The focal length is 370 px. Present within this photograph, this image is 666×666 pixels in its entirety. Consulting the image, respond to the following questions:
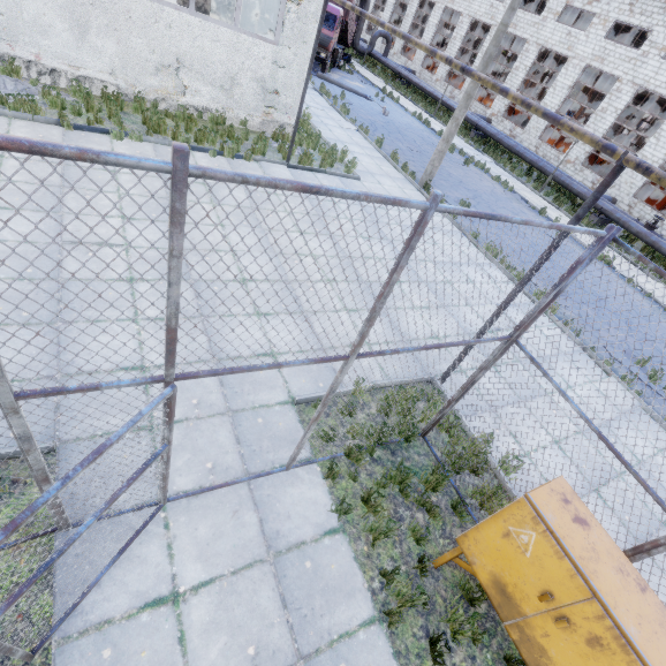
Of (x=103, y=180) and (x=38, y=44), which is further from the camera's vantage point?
(x=38, y=44)

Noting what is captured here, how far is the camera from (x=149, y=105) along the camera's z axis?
12278 millimetres

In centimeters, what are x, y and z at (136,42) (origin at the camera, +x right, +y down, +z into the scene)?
(-569, -843, 1108)

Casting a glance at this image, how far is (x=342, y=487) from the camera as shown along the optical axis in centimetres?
510

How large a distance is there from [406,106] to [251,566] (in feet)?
110

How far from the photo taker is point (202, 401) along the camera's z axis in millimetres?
5364

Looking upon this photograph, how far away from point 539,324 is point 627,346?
11.9ft

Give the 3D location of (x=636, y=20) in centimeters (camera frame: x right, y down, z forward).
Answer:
(1949, -2001, 2354)

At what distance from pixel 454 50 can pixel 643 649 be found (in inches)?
1790

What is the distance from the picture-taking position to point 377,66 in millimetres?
42432

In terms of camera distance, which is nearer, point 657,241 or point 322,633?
point 322,633

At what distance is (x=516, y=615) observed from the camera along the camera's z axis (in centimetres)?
361

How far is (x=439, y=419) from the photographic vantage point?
5.82m

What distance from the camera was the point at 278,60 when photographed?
12748 mm

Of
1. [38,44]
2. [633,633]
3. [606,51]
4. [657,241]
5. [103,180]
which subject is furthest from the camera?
[606,51]

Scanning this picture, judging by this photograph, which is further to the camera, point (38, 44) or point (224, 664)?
point (38, 44)

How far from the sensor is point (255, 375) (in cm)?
601

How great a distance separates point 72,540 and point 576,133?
682cm

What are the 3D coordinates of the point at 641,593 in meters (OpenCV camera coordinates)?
(2.66, 2.26, 3.05)

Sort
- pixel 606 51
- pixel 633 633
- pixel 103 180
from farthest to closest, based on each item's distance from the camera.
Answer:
1. pixel 606 51
2. pixel 103 180
3. pixel 633 633

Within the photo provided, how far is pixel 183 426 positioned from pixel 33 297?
3150mm

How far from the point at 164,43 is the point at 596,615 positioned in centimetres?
1557

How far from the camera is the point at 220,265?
7715mm
